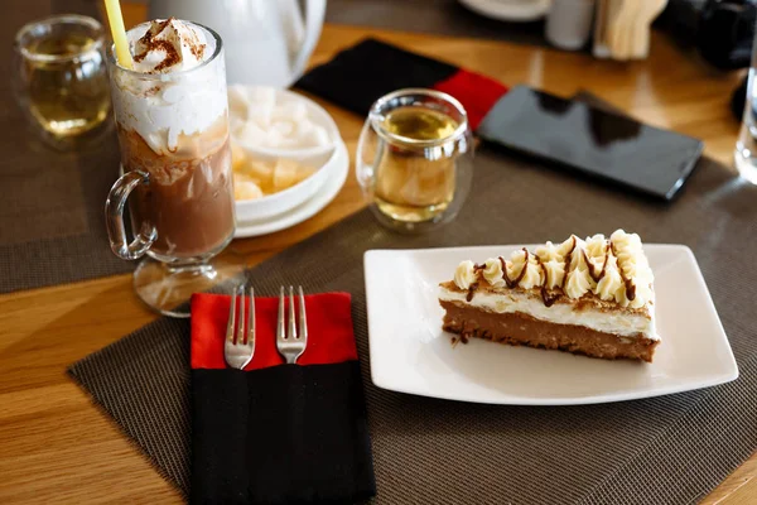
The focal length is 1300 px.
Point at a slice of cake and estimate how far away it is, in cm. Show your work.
Location: (560, 298)
Opposite edges: (439, 298), (654, 298)
Apparent span = 654 − 439 = 215 px
Real span ≈ 12.8 cm
Depth = focal length × real span / apparent span = 1300 × 12.8 / 215 = 77.4 cm
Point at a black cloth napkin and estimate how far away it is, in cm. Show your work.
Location: (398, 73)
Opposite edges: (309, 71), (506, 89)
Apparent span = √((506 − 309)² + (89 − 71)²) = 198 px
Real span ≈ 16.0 cm
Depth = focal length × real span / apparent span = 1300 × 16.0 / 198 = 105.1 cm
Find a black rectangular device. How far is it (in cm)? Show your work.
Location: (593, 142)
Opposite edges: (490, 111), (692, 169)
Apparent span = √((692 − 490)² + (169 − 111)²) = 210 px
Real span ≈ 15.6 cm
Depth = focal length × real span / apparent span = 1300 × 15.6 / 210 = 96.6 cm
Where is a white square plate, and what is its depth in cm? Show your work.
Location: (534, 368)
Opposite edges: (370, 330), (731, 352)
Apparent span = √((731 − 370)² + (352 − 330)²) = 362 px
Real span ≈ 21.6 cm
Depth = focal length × real span / apparent span = 1300 × 21.6 / 362 = 77.6 cm
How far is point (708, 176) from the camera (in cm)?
95.0
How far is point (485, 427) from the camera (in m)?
0.75
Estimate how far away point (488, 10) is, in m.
1.15
